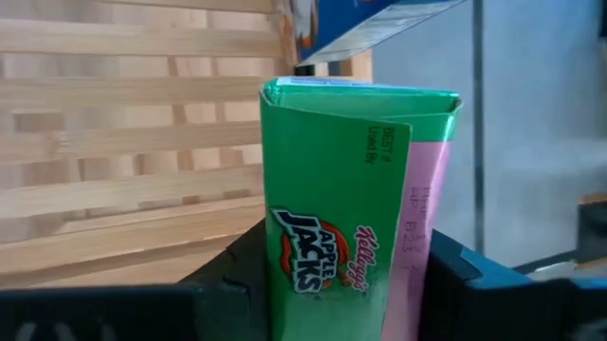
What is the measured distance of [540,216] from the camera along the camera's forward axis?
188.3 cm

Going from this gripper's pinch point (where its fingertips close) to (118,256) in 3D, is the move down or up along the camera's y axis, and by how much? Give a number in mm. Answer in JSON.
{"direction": "down", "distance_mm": 29}

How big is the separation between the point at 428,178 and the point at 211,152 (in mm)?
148

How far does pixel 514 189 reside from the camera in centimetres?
178.1

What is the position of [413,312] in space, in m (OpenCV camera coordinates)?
(0.024, 0.033, 0.072)

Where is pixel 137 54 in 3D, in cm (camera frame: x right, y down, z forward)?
(-9.3, -6.4, 16.6)

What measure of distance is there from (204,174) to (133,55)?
75mm

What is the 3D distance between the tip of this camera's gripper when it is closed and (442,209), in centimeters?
164.4

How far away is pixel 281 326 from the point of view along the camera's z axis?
2.92 inches

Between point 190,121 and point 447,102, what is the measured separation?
0.497 feet

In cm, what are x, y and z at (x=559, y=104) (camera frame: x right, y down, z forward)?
(153.3, -40.8, 187.1)

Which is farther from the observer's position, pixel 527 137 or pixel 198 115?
pixel 527 137

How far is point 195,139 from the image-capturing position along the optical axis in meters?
0.180

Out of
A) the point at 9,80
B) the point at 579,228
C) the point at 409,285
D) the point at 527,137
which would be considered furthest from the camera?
the point at 579,228

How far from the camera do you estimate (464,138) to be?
1609mm

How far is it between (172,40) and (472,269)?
0.593ft

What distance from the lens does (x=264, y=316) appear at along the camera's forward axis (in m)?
0.071

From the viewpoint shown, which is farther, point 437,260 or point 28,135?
point 28,135

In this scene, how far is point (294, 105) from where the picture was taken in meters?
0.063

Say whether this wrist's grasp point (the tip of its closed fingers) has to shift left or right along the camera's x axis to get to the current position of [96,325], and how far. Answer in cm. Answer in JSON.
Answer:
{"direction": "left", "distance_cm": 3.7}

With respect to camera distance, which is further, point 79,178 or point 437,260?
point 79,178

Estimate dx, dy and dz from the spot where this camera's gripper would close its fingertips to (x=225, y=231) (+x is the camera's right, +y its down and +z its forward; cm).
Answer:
(-6.3, 1.9, 8.2)

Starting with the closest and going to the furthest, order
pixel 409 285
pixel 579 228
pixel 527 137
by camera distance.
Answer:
1. pixel 409 285
2. pixel 527 137
3. pixel 579 228

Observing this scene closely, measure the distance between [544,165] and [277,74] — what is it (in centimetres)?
221.5

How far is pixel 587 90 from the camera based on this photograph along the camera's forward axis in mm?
1961

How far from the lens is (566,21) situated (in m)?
1.837

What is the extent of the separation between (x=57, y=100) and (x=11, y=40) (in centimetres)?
3.2
